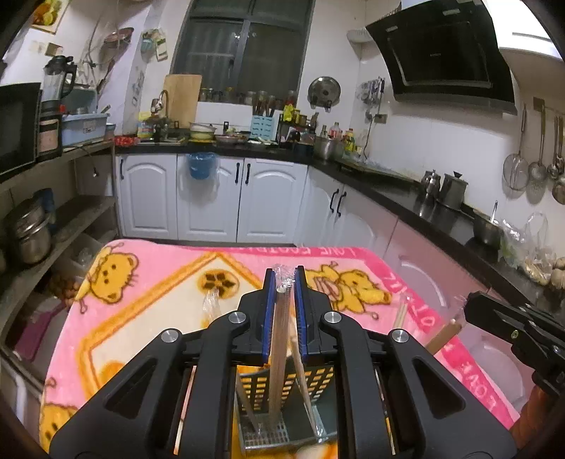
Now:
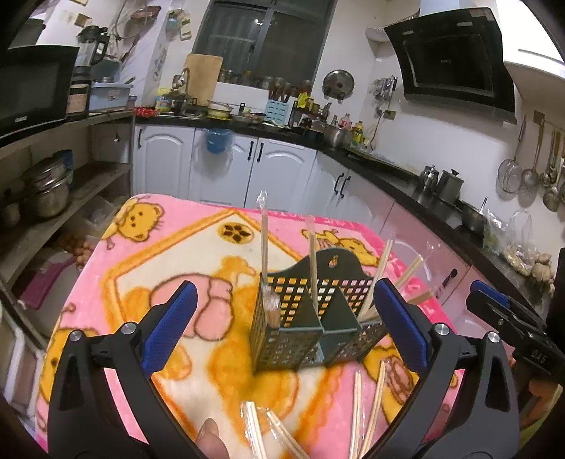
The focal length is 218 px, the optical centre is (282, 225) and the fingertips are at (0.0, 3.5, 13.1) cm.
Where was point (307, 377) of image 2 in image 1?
[307, 457]
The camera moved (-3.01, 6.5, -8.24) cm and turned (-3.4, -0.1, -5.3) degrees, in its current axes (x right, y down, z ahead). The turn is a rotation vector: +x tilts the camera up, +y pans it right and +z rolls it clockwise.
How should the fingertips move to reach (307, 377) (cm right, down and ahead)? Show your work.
Match in image 1: (307, 457)
Lens distortion: too large to triangulate
Depth by eye ~ 24.6 cm
Right of the camera ~ 3.5 cm
Down from the camera ~ 21.0 cm
Offset = (right, down, depth) - fingertips = (3.5, 21.0, 24.6) - (0.0, 3.5, 13.1) = (3.5, 17.5, 11.5) cm
Would closing now pinch that exact spot? no
